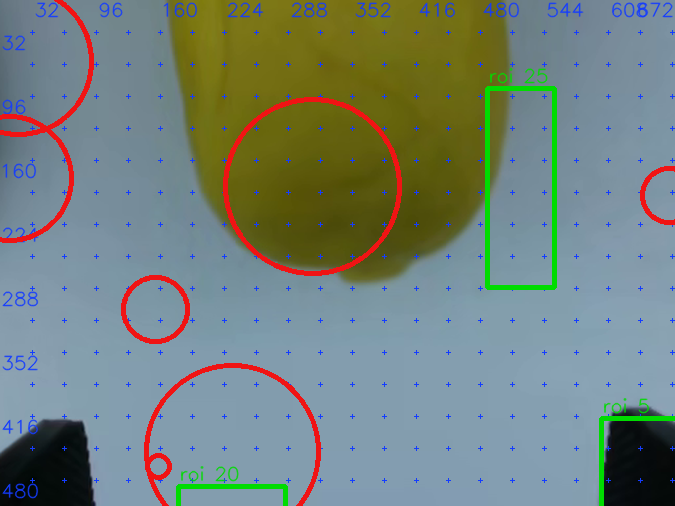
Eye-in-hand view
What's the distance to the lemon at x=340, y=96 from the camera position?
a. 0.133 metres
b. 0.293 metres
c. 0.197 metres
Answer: a
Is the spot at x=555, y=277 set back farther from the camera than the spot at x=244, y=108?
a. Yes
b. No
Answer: a
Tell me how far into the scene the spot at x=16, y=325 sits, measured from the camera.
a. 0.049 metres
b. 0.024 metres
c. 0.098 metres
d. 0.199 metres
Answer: d
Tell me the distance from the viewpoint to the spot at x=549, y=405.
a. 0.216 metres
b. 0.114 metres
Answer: a
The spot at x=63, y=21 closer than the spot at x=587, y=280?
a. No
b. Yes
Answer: b
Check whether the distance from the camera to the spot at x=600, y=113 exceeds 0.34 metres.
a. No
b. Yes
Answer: a
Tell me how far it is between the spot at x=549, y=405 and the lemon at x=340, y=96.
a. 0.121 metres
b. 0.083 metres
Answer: a
